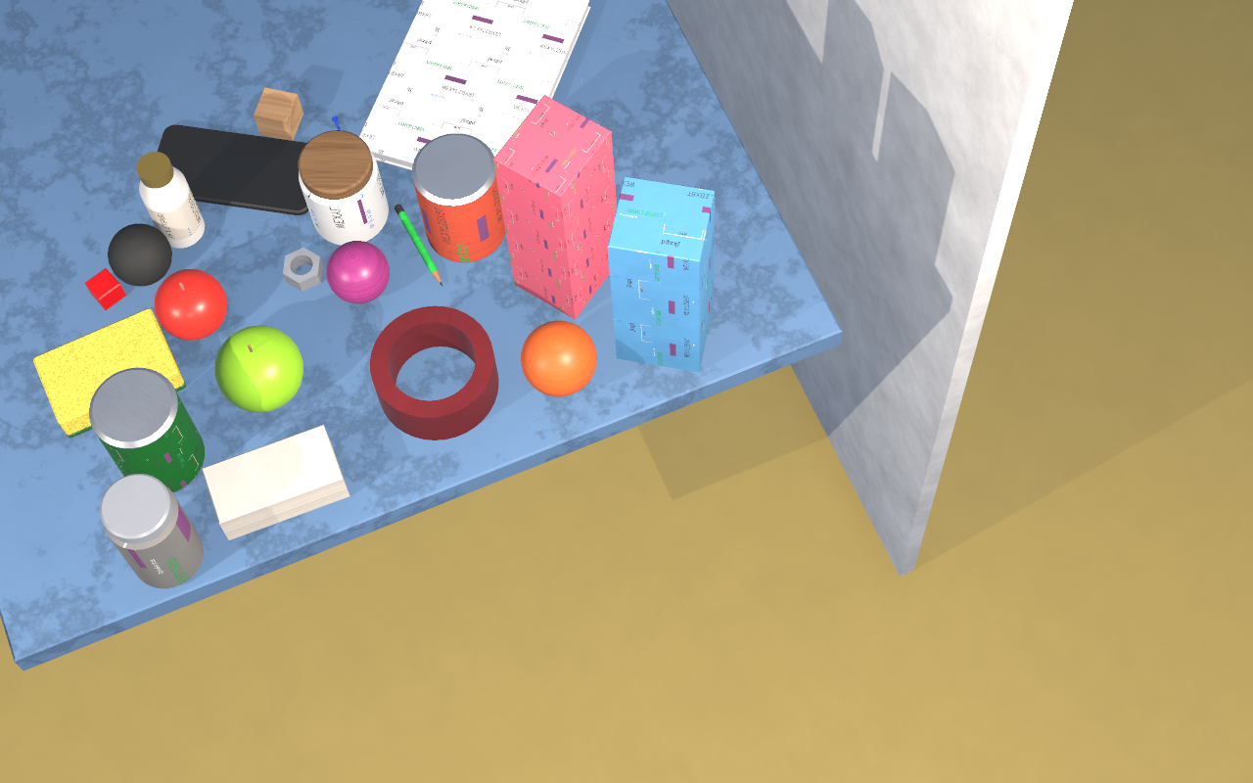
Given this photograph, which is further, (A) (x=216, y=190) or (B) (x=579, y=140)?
(A) (x=216, y=190)

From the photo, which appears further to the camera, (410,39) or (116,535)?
(410,39)

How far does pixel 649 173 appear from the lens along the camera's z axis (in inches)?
73.94

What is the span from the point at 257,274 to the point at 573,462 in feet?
2.640

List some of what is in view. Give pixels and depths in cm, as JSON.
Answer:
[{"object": "ball", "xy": [558, 358], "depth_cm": 172.8}, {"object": "box", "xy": [558, 205], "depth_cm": 163.5}]

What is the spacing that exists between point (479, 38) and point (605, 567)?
2.674 feet

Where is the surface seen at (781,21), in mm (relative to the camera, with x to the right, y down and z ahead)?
(160, -381, 2076)

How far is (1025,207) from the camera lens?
2716 mm

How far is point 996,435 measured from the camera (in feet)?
8.449

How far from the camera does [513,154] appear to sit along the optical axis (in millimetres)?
1638

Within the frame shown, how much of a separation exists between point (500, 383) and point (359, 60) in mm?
376

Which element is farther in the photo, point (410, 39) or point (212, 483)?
point (410, 39)

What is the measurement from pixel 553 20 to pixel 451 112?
13.9cm

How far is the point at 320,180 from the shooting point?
177.4cm

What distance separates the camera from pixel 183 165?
188.8cm

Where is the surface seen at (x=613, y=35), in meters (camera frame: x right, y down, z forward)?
(-0.013, -0.343, 1.946)

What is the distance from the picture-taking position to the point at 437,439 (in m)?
1.768

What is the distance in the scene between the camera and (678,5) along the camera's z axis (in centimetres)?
246.8
